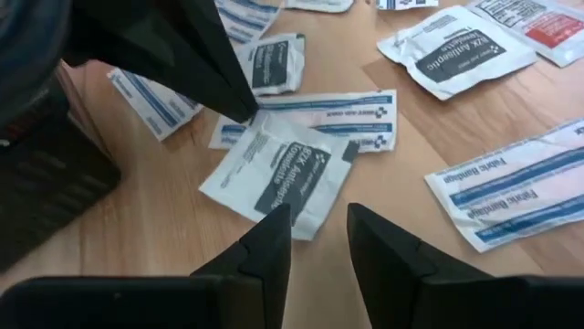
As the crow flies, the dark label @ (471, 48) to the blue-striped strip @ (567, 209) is 3.3 inches.
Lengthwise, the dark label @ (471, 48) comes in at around 1.5 inches.
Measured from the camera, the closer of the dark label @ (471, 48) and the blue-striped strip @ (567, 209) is the blue-striped strip.
